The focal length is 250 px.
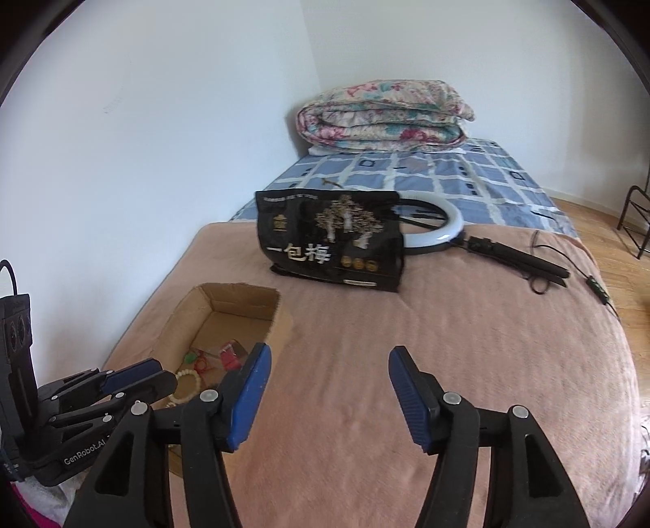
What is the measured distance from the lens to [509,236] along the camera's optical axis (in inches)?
15.88

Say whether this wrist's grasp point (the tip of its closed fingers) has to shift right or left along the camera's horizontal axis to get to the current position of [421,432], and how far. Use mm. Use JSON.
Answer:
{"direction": "right", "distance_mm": 31}

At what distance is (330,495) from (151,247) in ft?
1.930

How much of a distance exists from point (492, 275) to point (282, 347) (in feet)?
1.149

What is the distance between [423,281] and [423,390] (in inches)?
12.51

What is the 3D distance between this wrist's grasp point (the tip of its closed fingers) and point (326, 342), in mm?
201

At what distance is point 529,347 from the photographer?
0.804ft

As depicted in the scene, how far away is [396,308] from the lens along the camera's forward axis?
0.346m

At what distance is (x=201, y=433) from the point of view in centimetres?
5.8

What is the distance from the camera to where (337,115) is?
875 mm

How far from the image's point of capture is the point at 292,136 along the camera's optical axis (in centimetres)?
99.6

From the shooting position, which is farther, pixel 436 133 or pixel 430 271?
pixel 436 133

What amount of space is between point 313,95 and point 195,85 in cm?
86.2

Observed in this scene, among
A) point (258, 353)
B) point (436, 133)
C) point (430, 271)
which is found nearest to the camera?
point (258, 353)

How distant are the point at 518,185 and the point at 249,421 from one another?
0.940 m

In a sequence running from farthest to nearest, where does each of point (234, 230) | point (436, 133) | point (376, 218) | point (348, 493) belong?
1. point (436, 133)
2. point (234, 230)
3. point (376, 218)
4. point (348, 493)

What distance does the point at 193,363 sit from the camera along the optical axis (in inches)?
12.82

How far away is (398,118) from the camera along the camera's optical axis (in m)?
0.824

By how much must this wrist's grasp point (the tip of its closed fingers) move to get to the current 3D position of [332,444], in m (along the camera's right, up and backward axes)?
(0.006, -0.136, -0.096)

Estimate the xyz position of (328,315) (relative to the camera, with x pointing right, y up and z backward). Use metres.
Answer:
(0.003, -0.049, -0.360)

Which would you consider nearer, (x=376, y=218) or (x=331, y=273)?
(x=376, y=218)

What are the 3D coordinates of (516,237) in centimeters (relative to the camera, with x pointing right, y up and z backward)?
(38.8, 9.1, -39.5)

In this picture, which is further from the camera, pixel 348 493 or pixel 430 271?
pixel 430 271

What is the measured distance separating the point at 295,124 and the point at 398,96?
0.450 m

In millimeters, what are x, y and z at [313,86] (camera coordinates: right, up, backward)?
(-75, 1096, -1085)

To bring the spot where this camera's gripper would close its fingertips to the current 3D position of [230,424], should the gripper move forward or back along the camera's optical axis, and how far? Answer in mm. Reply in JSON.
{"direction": "back", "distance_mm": 63}

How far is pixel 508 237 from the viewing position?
40.0 cm
